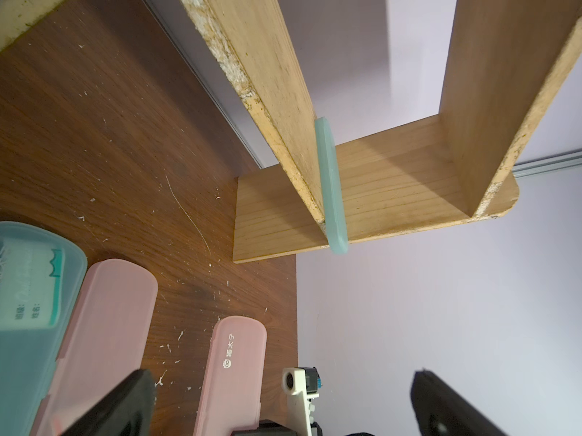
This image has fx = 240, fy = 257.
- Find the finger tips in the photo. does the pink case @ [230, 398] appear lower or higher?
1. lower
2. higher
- 1.
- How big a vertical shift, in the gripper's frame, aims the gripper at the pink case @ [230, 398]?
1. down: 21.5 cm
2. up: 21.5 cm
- 1.
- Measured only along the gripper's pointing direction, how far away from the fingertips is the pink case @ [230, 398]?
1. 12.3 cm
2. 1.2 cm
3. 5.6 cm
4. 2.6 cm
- 1.
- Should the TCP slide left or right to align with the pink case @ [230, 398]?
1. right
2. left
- 2.
